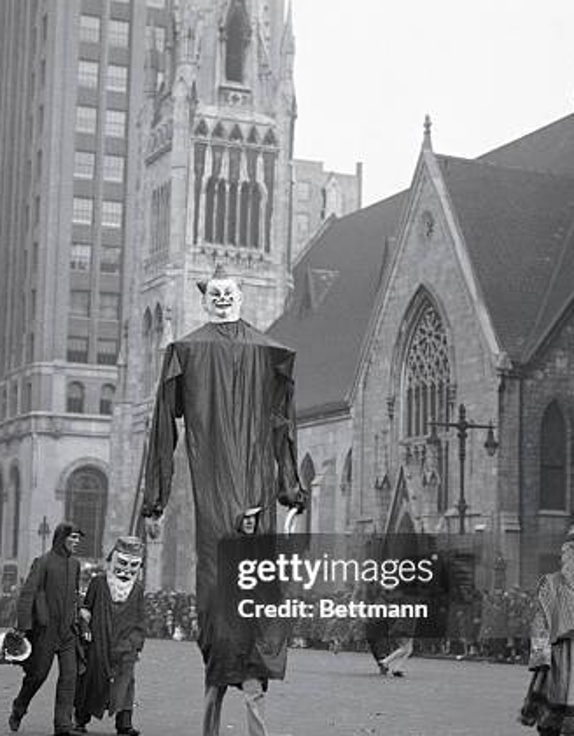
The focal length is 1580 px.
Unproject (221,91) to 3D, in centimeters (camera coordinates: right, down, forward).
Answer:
(-309, -1299, 7441)

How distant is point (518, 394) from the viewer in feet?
135

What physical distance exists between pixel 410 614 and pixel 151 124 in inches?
2339

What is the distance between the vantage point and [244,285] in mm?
72528

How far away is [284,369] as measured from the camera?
1001 centimetres

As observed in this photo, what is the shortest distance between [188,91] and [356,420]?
29252 millimetres

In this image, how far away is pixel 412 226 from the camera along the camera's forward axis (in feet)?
150

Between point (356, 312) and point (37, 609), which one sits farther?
point (356, 312)

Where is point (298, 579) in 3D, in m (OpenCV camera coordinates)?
(0.07, 1.24, 9.19)

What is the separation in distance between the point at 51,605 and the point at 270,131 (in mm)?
62855

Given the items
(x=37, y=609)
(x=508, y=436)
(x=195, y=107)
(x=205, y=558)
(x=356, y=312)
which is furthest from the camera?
(x=195, y=107)

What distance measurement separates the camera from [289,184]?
75.5 metres

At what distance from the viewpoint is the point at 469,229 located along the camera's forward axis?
4451 centimetres

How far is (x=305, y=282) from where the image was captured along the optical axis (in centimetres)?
6660

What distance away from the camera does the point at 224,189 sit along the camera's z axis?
74052 mm

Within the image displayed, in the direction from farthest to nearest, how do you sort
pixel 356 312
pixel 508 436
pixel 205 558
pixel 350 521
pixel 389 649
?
1. pixel 356 312
2. pixel 350 521
3. pixel 508 436
4. pixel 389 649
5. pixel 205 558

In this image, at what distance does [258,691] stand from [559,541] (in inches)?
1274

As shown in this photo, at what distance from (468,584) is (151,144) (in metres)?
45.9

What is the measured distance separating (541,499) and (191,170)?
36.1 meters

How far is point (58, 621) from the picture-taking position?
13001 millimetres

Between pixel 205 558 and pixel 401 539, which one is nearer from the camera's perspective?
pixel 205 558

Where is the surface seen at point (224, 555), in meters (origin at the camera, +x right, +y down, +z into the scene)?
(-0.37, 1.11, 9.32)
